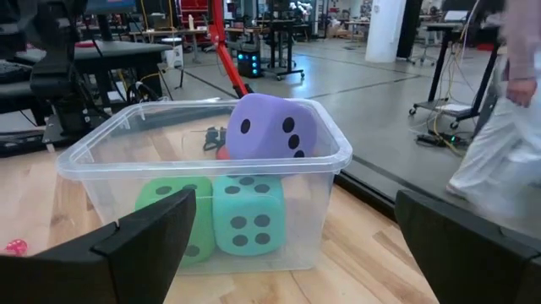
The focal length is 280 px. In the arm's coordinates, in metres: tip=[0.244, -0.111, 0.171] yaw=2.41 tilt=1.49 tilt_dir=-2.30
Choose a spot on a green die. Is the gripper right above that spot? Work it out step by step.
Green die: at (161, 187)
Where the gripper would land: below the picture
Gap right in the picture ~ -0.105 m
Gap up in the picture ~ 0.107 m
Picture right, in the arm's axes = (cos(yaw), sin(yaw)) = (cos(2.41), sin(2.41)) = (-0.744, 0.668)
Picture up, in the arm's axes = (-sin(yaw), cos(yaw)) = (-0.668, -0.744)
Move = gap right * picture right + gap up * picture up = -0.105 * (-0.744, 0.668) + 0.107 * (-0.668, -0.744) = (0.007, -0.150) m
Goal = tip + move = (0.244, -0.111) + (0.007, -0.150) = (0.251, -0.261) m
Length of the move = sqrt(0.007**2 + (-0.150)**2) = 0.150 m
Lined up (within 0.02 m)? 0.150 >= 0.02, so no
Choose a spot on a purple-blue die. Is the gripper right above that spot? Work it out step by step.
Purple-blue die: at (271, 127)
Where the gripper would land: below the picture
Gap right in the picture ~ -0.011 m
Gap up in the picture ~ 0.178 m
Picture right, in the arm's axes = (cos(yaw), sin(yaw)) = (cos(2.41), sin(2.41)) = (-0.744, 0.668)
Picture up, in the arm's axes = (-sin(yaw), cos(yaw)) = (-0.668, -0.744)
Move = gap right * picture right + gap up * picture up = -0.011 * (-0.744, 0.668) + 0.178 * (-0.668, -0.744) = (-0.111, -0.140) m
Goal = tip + move = (0.244, -0.111) + (-0.111, -0.140) = (0.133, -0.251) m
Length of the move = sqrt((-0.111)**2 + (-0.140)**2) = 0.179 m
Lined up (within 0.02 m)? 0.179 >= 0.02, so no
